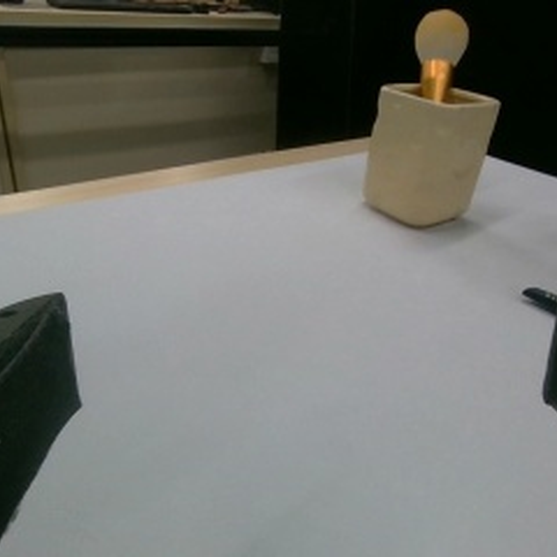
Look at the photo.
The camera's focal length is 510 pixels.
Prompt: Please work out how wide the cup near (428, 152) is.
A) 17 centimetres
B) 10 centimetres
C) 5 centimetres
Response: B

